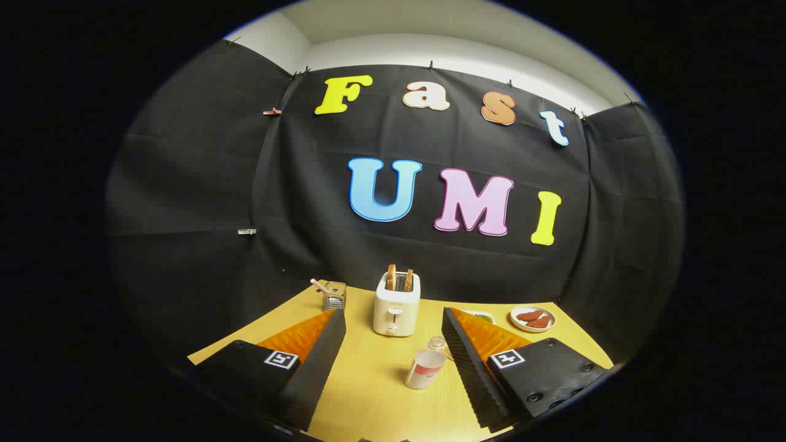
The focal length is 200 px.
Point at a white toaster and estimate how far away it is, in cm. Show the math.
Location: (396, 304)
Opposite edges: (374, 301), (418, 305)
Span in pixels = √((418 − 374)² + (305 − 301)²) = 44 px
Actual span ≈ 11.1 cm
Depth = focal length × actual span ÷ span in pixels = 200 × 11.1 ÷ 44 = 50.5 cm
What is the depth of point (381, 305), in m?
0.478
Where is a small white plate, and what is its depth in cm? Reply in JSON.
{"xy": [533, 318], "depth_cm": 54.0}
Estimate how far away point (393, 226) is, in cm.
84.4
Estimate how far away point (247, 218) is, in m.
0.758
